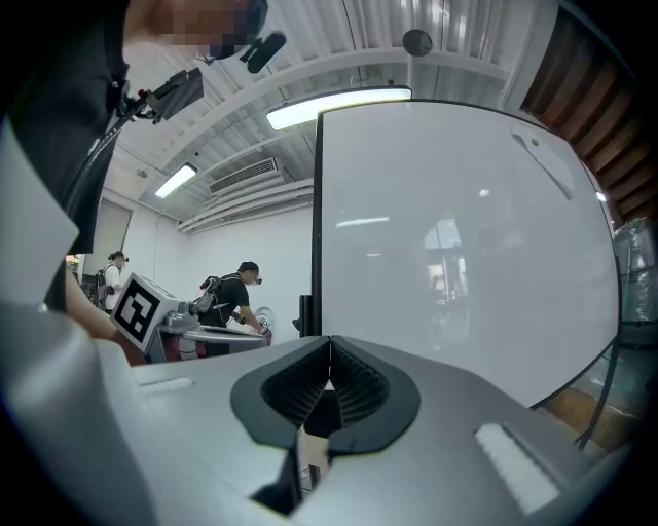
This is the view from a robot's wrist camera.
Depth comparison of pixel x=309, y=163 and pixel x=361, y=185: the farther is pixel x=309, y=163.
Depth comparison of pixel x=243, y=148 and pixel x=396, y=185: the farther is pixel x=243, y=148.
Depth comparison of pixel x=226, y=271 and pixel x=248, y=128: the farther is pixel x=226, y=271.
